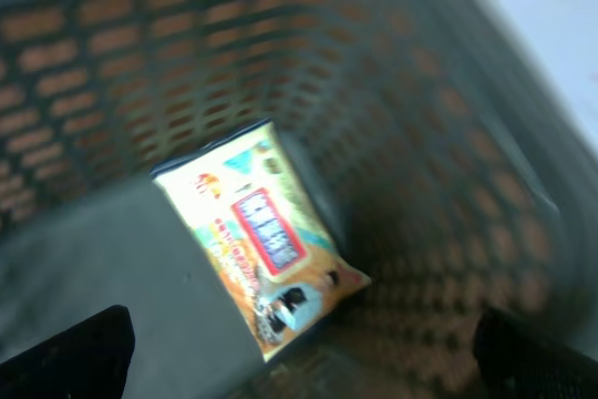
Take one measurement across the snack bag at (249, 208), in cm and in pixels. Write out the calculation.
Actual size ≈ 20.5 cm
Edges: (211, 147), (317, 319)
Apparent size = √((317 - 211)² + (319 - 147)²) = 202 px
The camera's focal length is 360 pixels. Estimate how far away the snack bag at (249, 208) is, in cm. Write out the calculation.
Distance = focal length · actual size / apparent size = 360 · 20.5 / 202 = 36.5 cm
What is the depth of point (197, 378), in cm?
32.3
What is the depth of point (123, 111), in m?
0.27
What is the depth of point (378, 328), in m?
0.30
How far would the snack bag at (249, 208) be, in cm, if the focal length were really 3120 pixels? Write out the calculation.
Distance = focal length · actual size / apparent size = 3120 · 20.5 / 202 = 316.6 cm
